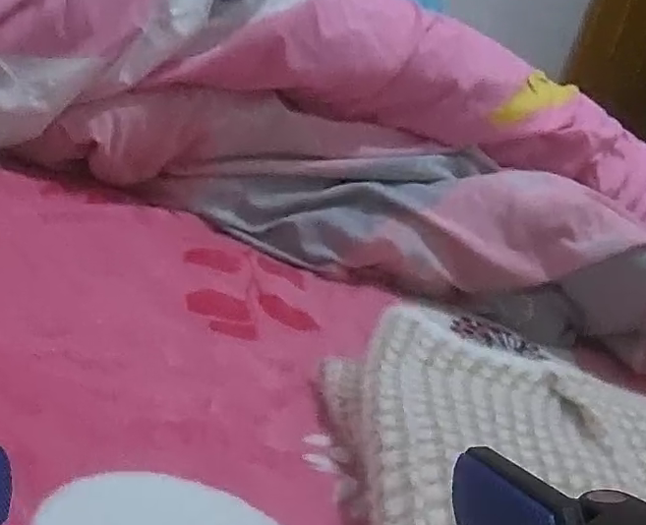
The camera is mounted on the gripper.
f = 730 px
Depth of the surface at 343,223 minus depth of the surface at 344,515 (centimetres)?

Around 35.9 cm

Depth of the surface at 546,89 minus depth of the surface at 8,31 (centimetres)?

Around 24.6 cm

Depth of the surface at 501,222 minus depth of the surface at 15,5 (centimetres)?

Around 16.4 cm

Is the surface at 552,251 out past 170 cm from the camera? Yes or no?

No

how far the surface at 8,31 from the surface at 15,5
Use centimetres.

Around 2.3 cm

